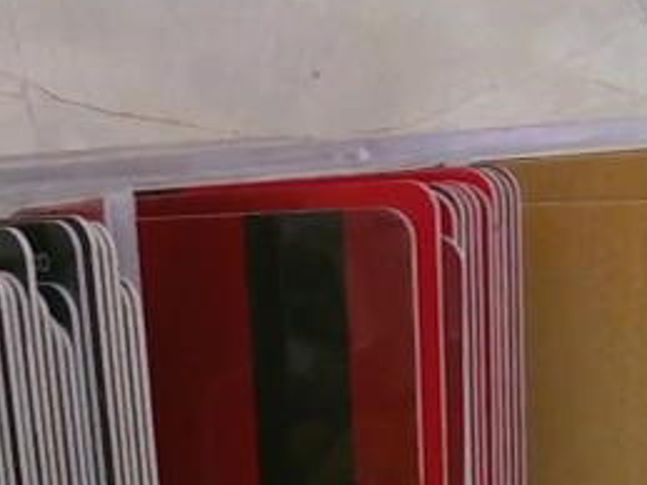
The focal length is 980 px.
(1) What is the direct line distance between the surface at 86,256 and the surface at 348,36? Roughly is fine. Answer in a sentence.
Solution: The direct distance between the surface at 86,256 and the surface at 348,36 works out to 8 cm.
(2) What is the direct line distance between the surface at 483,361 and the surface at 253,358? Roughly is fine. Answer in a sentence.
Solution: The direct distance between the surface at 483,361 and the surface at 253,358 works out to 2 cm.
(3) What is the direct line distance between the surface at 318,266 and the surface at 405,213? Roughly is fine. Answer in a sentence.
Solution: The direct distance between the surface at 318,266 and the surface at 405,213 works out to 1 cm.
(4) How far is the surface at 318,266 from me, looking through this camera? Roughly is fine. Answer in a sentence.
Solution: Relative to the camera, the surface at 318,266 sits at a depth of 9 cm.
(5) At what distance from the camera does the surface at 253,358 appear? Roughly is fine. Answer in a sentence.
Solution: Along the camera's viewing axis, the surface at 253,358 is 10 cm out.
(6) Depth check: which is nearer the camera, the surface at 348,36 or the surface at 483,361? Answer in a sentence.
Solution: When the surface at 348,36 and the surface at 483,361 are compared by distance to the camera, the closer is the surface at 483,361.
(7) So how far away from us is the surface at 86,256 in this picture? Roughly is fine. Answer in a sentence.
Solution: In camera coordinates, the surface at 86,256 has a depth of 9 cm.
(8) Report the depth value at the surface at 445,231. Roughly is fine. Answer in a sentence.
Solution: The z-distance from the camera to the surface at 445,231 is 9 cm.
